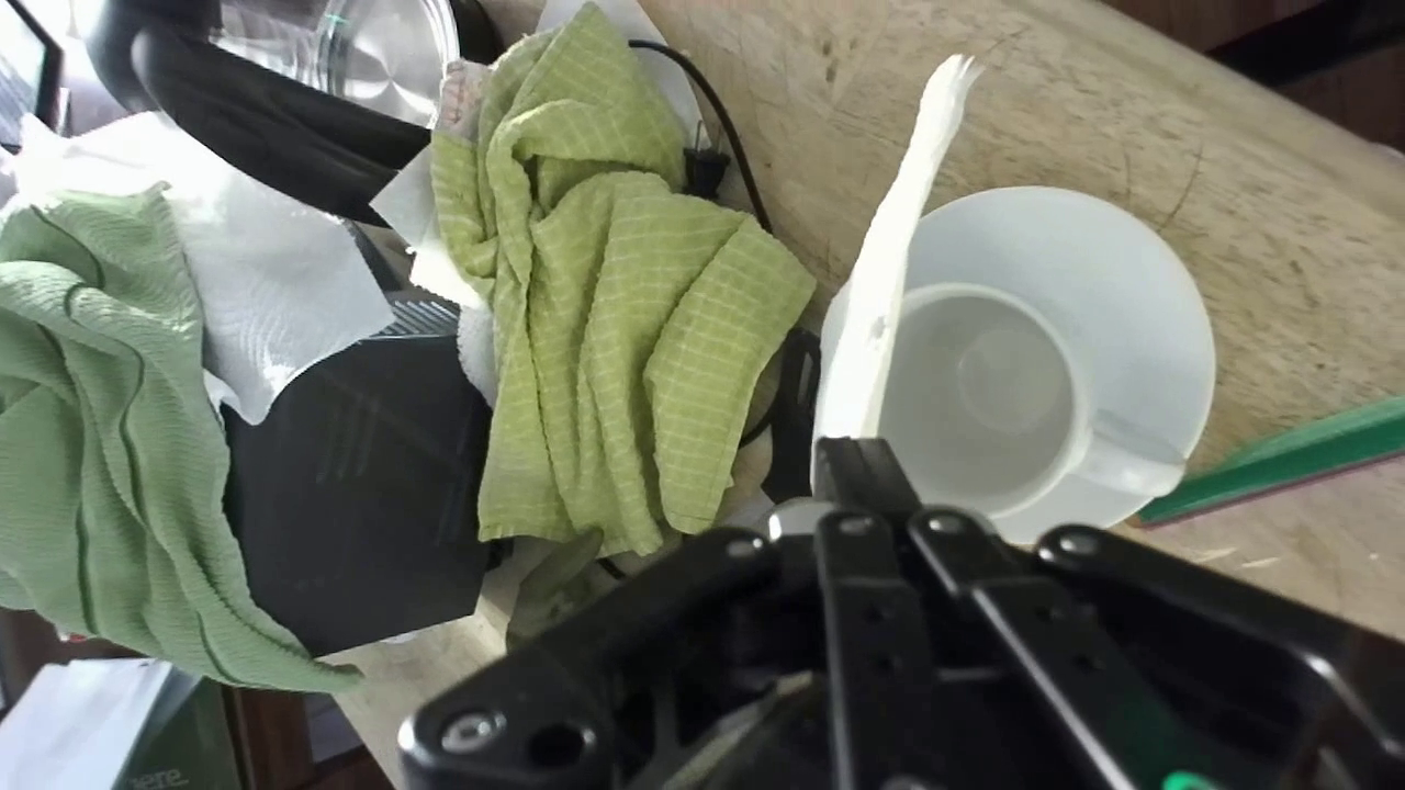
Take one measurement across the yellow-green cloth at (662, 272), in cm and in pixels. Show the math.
Physical size: about 17.4 cm
Endpoints: (485, 296), (791, 255)
Apparent size = sqrt((791 - 485)^2 + (296 - 255)^2) = 309 px
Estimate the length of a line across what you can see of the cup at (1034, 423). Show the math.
Physical size: about 6.8 cm
Endpoints: (1017, 511), (1054, 329)
Apparent size = sqrt((1054 - 1017)^2 + (511 - 329)^2) = 186 px
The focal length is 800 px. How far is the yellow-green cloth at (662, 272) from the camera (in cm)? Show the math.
Depth = focal length * physical size / apparent size = 800 * 17.4 / 309 = 45.0 cm
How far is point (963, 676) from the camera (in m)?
0.097
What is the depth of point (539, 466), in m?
0.521
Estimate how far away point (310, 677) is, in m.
0.470
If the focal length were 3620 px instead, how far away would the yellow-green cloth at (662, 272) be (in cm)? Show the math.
Depth = focal length * physical size / apparent size = 3620 * 17.4 / 309 = 203.8 cm
